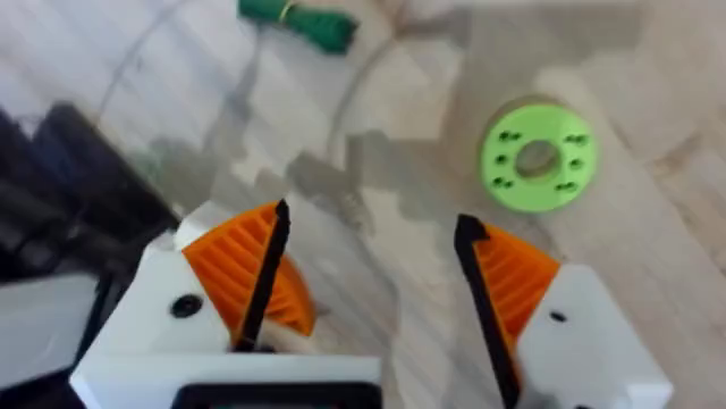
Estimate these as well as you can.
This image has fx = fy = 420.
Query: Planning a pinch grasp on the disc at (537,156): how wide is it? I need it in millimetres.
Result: 88
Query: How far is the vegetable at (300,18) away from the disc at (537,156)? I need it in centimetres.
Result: 22.4
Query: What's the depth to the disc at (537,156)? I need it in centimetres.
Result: 35.0
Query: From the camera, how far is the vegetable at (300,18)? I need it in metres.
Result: 0.328
